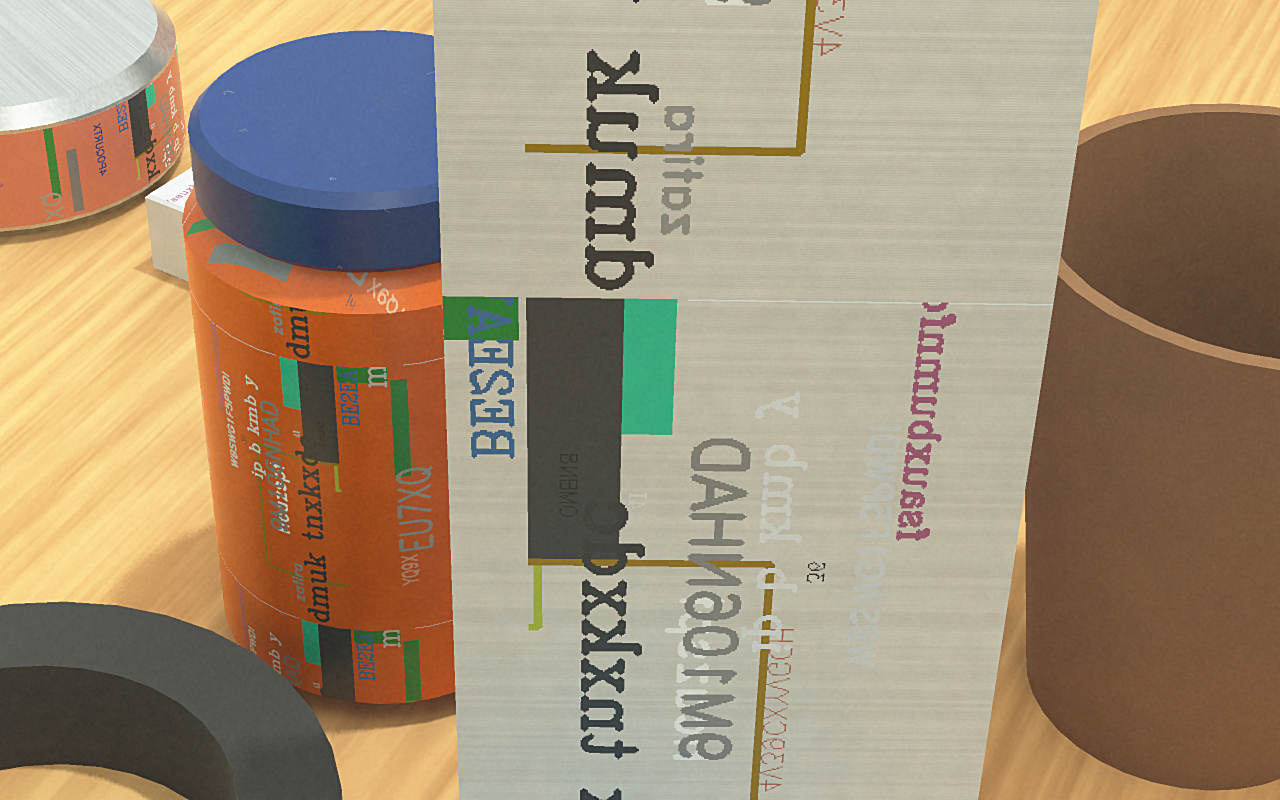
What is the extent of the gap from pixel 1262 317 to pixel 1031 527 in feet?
0.203

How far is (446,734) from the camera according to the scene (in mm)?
430

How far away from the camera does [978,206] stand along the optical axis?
0.261 metres

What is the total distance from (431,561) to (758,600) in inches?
4.99

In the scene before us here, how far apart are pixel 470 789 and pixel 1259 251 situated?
196 millimetres

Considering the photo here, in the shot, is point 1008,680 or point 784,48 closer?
point 784,48

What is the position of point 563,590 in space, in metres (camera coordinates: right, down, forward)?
(-0.010, 0.024, 0.293)

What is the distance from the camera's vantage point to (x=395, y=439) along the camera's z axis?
0.393 meters

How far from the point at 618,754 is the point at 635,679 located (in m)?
0.014

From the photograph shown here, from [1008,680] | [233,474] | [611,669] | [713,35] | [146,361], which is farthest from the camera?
[146,361]

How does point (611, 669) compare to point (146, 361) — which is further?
point (146, 361)

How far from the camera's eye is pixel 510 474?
0.926ft

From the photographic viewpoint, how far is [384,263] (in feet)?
1.231

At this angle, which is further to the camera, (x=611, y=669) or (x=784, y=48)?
(x=611, y=669)

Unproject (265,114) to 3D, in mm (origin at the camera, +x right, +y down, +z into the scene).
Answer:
(-62, -47, 389)

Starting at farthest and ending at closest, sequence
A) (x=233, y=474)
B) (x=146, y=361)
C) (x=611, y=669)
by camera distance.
1. (x=146, y=361)
2. (x=233, y=474)
3. (x=611, y=669)

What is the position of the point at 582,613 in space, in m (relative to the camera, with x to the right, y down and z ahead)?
(-0.007, 0.027, 0.295)

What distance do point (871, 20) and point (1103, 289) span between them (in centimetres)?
19.2

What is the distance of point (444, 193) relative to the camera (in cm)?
25.9

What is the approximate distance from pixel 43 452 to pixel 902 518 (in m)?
0.262

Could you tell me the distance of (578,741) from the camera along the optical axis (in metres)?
0.309

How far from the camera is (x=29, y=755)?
0.420 meters

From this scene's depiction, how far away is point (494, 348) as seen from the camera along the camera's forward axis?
10.68 inches
